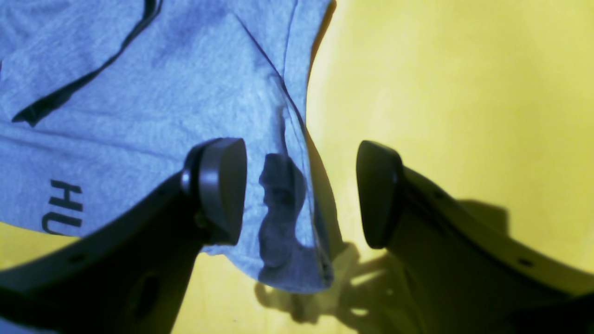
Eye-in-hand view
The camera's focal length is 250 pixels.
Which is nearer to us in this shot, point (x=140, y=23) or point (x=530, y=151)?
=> Point (x=530, y=151), it seems.
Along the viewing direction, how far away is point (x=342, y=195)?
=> About 16.2cm.
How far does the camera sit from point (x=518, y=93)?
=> I'd estimate 14.7cm.
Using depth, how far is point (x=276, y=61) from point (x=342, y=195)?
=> It's about 10.0cm.
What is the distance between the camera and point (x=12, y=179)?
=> Point (x=12, y=179) sits about 20.9cm away.
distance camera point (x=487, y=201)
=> The camera is 14.6cm from point (x=487, y=201).
